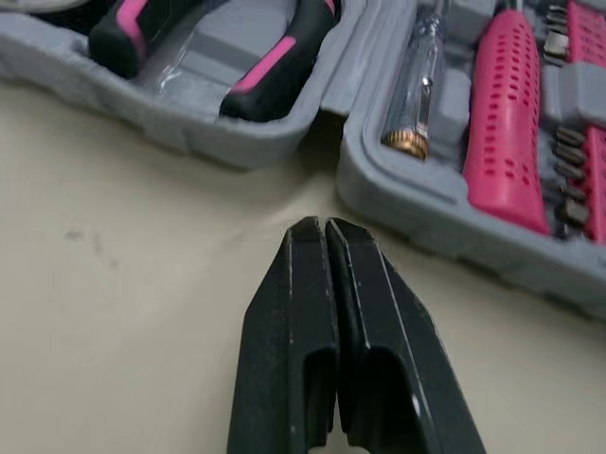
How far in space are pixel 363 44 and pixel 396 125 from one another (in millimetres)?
29

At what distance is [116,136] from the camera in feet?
0.323

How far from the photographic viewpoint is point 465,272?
0.329ft

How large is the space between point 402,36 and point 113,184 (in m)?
0.093

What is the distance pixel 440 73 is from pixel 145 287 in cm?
10.4

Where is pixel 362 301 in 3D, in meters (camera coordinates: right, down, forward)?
(0.010, 0.012, 0.061)

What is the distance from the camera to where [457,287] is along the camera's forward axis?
98mm

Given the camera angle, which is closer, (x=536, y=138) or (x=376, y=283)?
(x=376, y=283)

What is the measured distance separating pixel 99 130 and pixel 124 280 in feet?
0.136

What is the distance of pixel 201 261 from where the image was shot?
0.091 metres

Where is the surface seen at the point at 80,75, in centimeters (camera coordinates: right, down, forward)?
(-5.4, -3.7, 9.0)

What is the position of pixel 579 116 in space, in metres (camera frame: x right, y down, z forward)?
(0.085, -0.034, 0.113)

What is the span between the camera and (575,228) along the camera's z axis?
0.316 feet

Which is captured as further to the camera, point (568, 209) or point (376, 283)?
point (568, 209)

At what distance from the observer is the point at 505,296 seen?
0.100 metres

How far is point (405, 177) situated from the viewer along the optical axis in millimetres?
85

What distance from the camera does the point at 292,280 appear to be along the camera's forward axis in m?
0.065

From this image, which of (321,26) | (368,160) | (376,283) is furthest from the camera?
(321,26)

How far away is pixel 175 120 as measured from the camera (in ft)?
0.293

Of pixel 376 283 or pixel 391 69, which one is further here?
pixel 391 69

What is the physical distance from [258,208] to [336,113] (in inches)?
1.24

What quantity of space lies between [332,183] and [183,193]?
0.041m

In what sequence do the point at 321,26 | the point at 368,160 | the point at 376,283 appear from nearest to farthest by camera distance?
the point at 376,283 < the point at 368,160 < the point at 321,26
